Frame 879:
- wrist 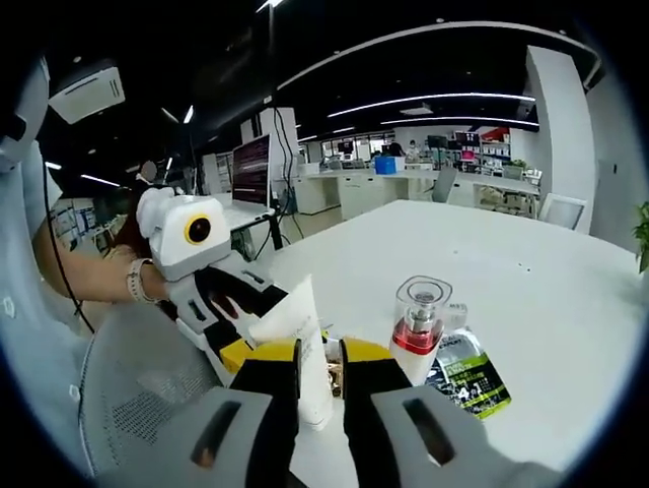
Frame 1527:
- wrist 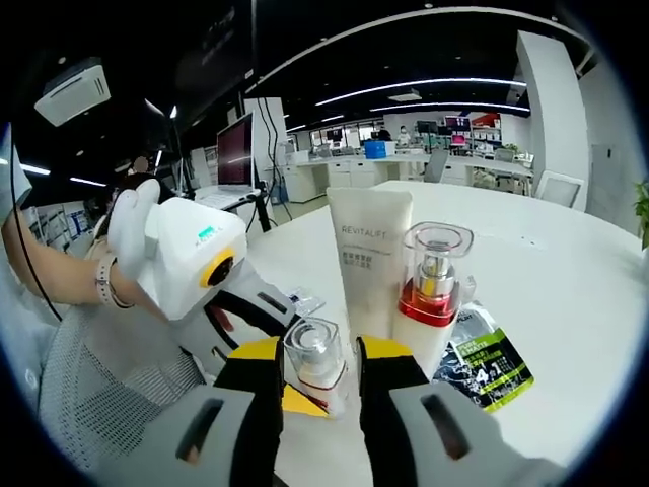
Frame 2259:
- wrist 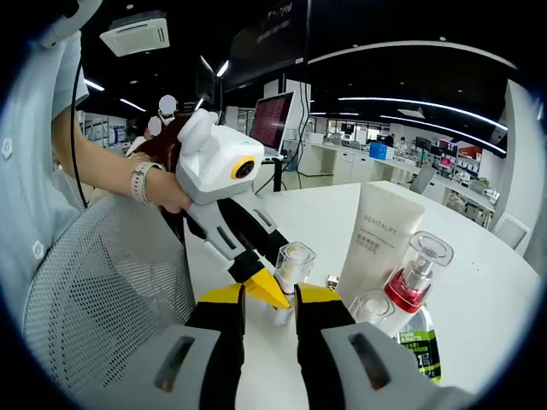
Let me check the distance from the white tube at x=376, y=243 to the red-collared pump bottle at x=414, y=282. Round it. roughly 2 inches
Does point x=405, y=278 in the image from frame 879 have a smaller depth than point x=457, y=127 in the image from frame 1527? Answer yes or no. yes
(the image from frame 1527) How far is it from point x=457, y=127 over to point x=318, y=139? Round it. roughly 135 inches
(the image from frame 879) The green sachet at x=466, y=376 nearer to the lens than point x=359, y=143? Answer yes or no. yes
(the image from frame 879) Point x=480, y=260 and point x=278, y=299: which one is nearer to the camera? point x=278, y=299
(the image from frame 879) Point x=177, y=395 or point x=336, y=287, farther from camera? point x=336, y=287
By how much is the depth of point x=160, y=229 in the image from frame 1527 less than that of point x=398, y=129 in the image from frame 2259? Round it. 164 inches
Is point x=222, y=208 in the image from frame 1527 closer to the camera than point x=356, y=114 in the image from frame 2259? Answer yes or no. yes
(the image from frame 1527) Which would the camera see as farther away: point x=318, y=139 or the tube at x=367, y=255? point x=318, y=139
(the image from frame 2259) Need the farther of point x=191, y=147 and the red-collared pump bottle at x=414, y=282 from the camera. point x=191, y=147
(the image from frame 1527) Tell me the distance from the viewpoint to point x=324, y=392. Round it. roughly 5 inches
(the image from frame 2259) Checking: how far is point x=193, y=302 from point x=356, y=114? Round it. roughly 239 inches
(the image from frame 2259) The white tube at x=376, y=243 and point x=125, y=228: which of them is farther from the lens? point x=125, y=228
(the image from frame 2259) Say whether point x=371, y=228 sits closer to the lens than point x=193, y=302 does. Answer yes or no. yes
